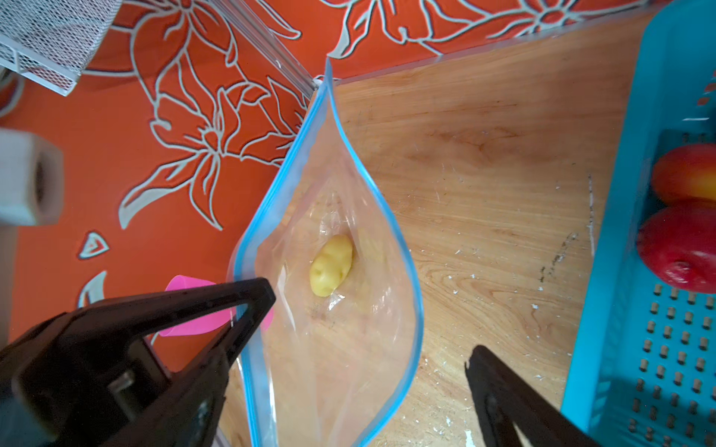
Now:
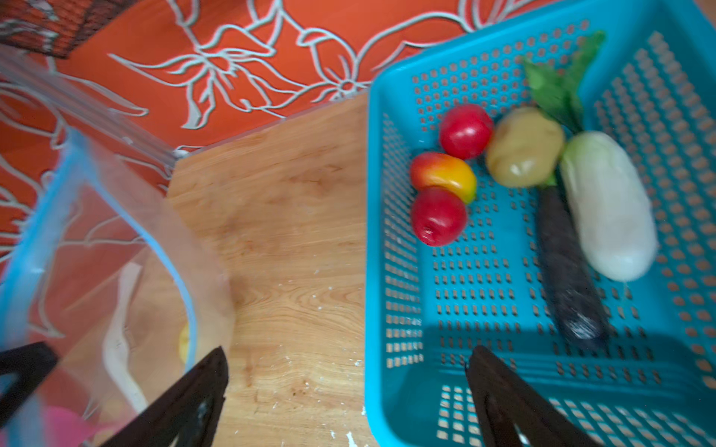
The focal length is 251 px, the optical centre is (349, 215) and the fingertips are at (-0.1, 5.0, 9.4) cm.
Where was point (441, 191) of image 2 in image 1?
out of view
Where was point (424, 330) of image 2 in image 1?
[613, 382]
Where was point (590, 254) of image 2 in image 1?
out of view
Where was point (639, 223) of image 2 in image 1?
out of view
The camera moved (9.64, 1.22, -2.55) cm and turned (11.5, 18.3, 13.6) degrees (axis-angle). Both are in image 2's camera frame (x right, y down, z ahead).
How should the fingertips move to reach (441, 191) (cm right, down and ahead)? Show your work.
In image 1: out of view, so can't triangulate
Depth ~ 27.5 cm
Right of the camera = (x - centre x) * depth / focal length = (441 - 349) * 27.5 / 251 = 10.1 cm
Down from the camera = (y - centre y) * depth / focal length = (191 - 215) * 27.5 / 251 = -2.6 cm
Offset = (right, down, depth) - fingertips = (10.1, -2.6, 27.5) - (-0.1, 5.0, 9.4) = (10.2, -7.6, 18.1) cm
Between the fingers? no
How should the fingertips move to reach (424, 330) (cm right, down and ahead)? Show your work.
In image 1: (613, 382)
Lens distortion: small
Corrected for the turn = (613, 382) rotated by (-11.5, -18.3, -13.6) degrees = (532, 355)
Disparity in x = 532 - 424 = 108 px
Pixels from centre = 532 - 349 = 183 px
Depth = (focal length * move right - pixels from centre * move ahead) / disparity = (251 * 9.64 - 183 * (-2.55)) / 108 = (2419.64 - (-466.65)) / 108 = 2886.29 / 108 = 26.7 cm
Right of the camera ~ 8.1 cm
Down from the camera ~ 11.5 cm
Offset = (right, down, depth) - fingertips = (8.1, 11.5, 26.7) - (-0.1, 5.0, 9.4) = (8.2, 6.5, 17.3) cm
Between the fingers? no
